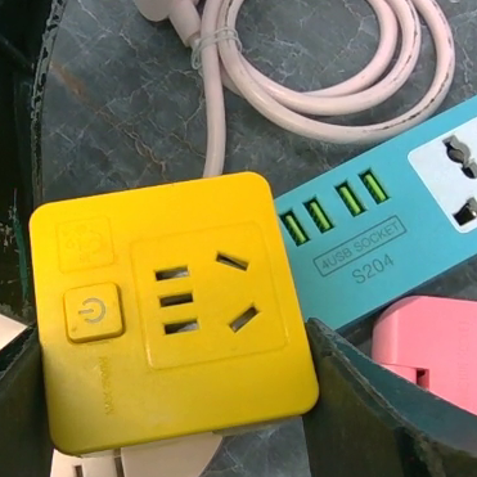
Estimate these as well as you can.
- If the robot collected items in top-down order as shown in the photo, which of the teal power strip or the pink adapter would be collected earlier?
- the teal power strip
- To swap the places of the pink adapter and the yellow cube plug, which way in the image must the pink adapter move, right or left?
- left
- Which statement about distance from the camera is false: the pink adapter is nearer or the yellow cube plug is nearer?
- the pink adapter is nearer
- Does the teal power strip fall inside the left half of the frame?
- no
- In a nearest-first ordering of the yellow cube plug and the pink adapter by distance from the camera, would placing the pink adapter second be wrong or correct?
- correct
- If the yellow cube plug is tapped gently on its right side as the camera sees it, so it shifts a bit, are the pink adapter and the yellow cube plug closer together or further apart afterwards?
- further apart
